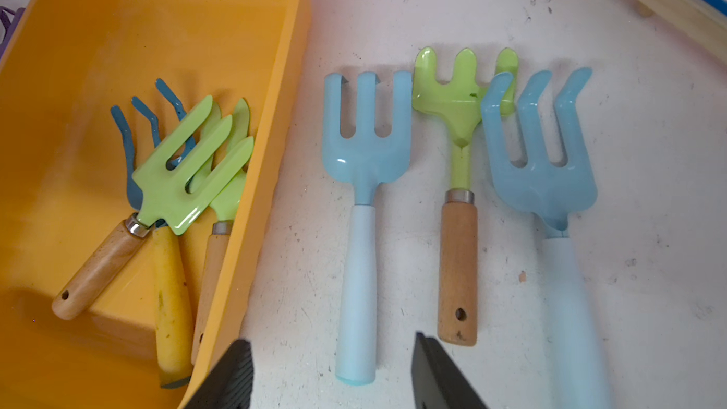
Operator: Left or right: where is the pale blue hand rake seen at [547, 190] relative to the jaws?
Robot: right
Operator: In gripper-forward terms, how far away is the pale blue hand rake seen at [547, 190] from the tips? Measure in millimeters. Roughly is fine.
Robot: 134 mm
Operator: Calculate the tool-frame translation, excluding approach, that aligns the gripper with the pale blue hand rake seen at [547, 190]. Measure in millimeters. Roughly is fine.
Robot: right: 135 mm, then down: 32 mm
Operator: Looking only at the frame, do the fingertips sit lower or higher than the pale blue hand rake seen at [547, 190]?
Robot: lower
